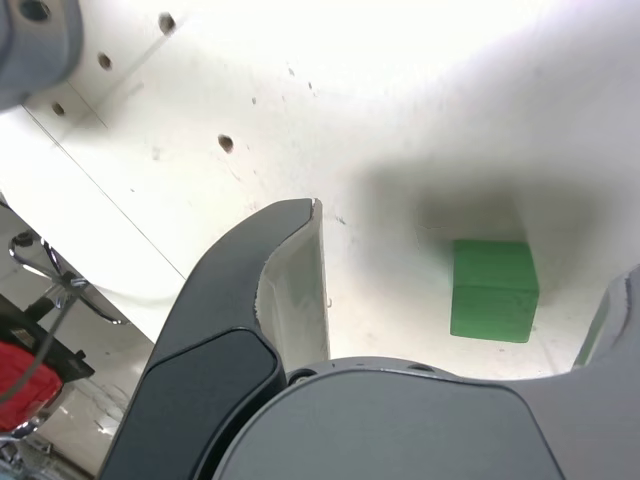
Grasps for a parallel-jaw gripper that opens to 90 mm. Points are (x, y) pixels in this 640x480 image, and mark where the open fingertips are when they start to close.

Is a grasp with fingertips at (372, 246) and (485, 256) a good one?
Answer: No

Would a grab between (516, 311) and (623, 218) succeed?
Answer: No

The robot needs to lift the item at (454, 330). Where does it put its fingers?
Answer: [[431, 274], [549, 282]]

